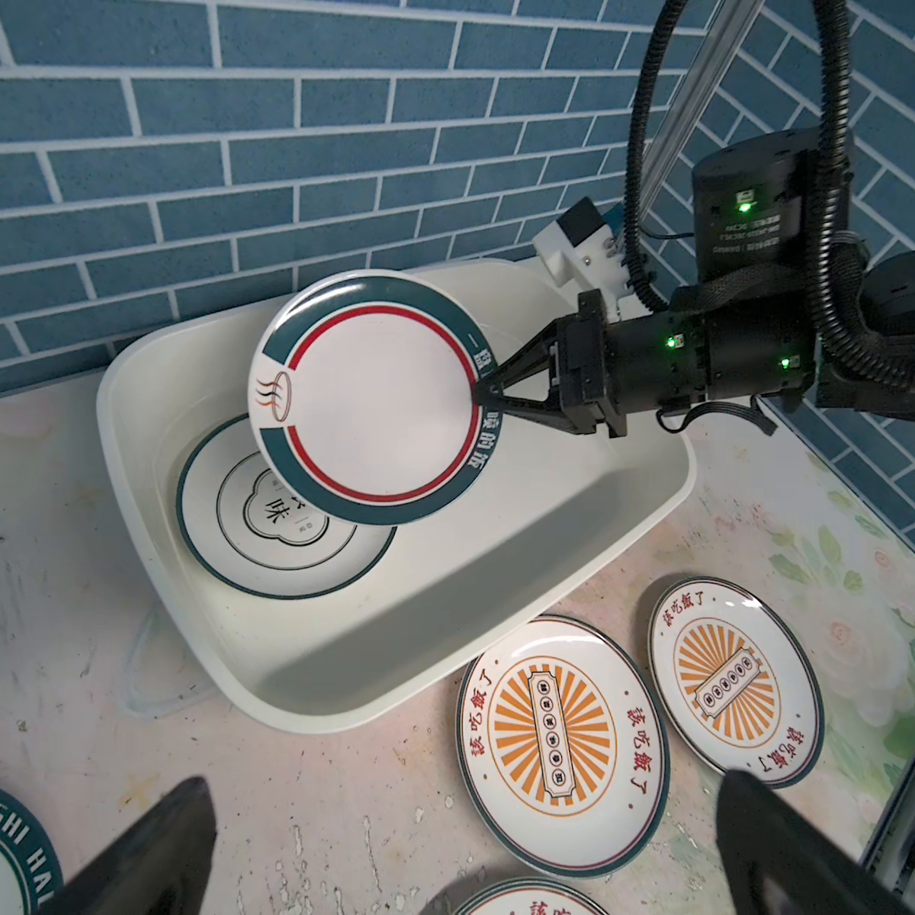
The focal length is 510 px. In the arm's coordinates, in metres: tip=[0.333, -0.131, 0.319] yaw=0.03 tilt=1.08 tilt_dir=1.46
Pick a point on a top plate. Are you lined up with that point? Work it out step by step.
Top plate: at (377, 440)
Spot straight below the gripper: (334, 857)
Error right in the picture ≈ -0.009 m, ignoring height (the point only appears right of the landing spot because of the viewpoint)
Error up in the picture ≈ 0.229 m
Picture right, in the arm's axes = (cos(yaw), sin(yaw)) = (cos(0.03), sin(0.03)) = (1.000, 0.030)
Picture up, in the arm's axes = (-sin(yaw), cos(yaw)) = (-0.030, 1.000)
Move = error right · picture right + error up · picture up = -0.009 · (1.000, 0.030) + 0.229 · (-0.030, 1.000) = (-0.016, 0.229) m
New position = tip + move = (0.333, -0.131) + (-0.016, 0.229) = (0.317, 0.098) m
Distance to move = √((-0.016)² + 0.229²) = 0.230 m
Lined up (within 0.02 m)? 0.230 ≥ 0.02, so no
